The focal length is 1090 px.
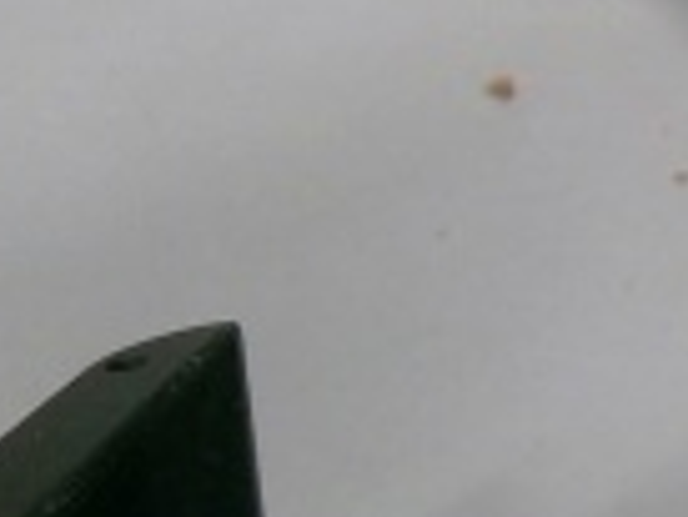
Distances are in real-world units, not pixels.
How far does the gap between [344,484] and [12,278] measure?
55 millimetres

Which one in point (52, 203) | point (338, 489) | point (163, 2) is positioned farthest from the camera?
point (163, 2)

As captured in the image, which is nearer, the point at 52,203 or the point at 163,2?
the point at 52,203

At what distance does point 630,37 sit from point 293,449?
8.8 cm

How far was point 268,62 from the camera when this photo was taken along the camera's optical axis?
0.180m

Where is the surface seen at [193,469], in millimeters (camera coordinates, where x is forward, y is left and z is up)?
(89, 11, -16)

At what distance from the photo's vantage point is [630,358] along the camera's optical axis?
14.2 centimetres

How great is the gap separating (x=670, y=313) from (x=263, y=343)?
0.055 m

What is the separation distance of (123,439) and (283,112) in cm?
10.0

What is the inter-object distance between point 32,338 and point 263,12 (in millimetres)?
66

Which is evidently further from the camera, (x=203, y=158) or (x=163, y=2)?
(x=163, y=2)

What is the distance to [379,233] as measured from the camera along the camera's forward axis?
15.8cm

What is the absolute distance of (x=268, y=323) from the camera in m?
0.152

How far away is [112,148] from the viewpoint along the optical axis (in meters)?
0.173

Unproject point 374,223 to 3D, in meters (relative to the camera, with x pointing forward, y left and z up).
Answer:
(0.160, -0.005, 0.005)

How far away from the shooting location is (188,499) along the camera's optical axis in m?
0.087

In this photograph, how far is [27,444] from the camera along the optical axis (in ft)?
0.263

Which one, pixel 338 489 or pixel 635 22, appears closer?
pixel 338 489

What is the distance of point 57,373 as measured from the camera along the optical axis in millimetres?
151

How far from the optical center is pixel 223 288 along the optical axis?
156 mm

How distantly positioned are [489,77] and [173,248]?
0.181 feet

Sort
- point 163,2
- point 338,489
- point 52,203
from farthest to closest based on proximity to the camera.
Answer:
point 163,2
point 52,203
point 338,489

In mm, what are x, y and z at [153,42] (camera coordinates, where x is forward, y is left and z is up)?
(184, 28, 34)
